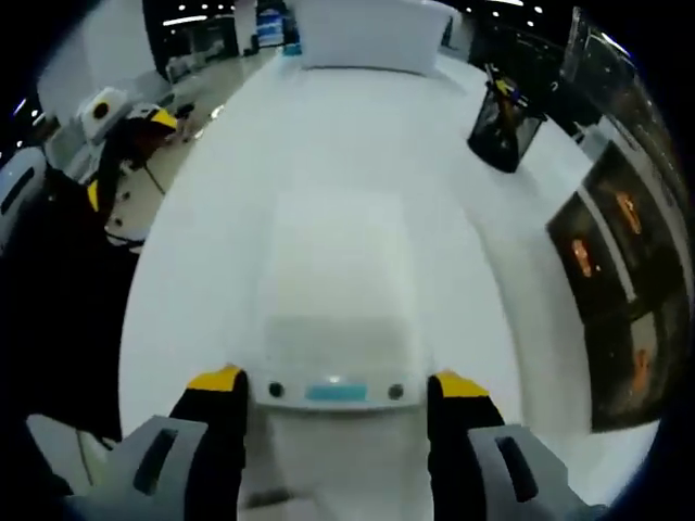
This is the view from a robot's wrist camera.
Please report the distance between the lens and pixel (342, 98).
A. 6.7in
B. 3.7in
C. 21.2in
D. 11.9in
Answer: D
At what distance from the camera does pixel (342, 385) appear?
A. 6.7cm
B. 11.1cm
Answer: B
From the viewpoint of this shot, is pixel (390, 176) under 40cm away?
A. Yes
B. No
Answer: A
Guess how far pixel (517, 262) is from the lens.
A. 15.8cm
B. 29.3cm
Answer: A
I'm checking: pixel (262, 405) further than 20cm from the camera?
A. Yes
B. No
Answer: B
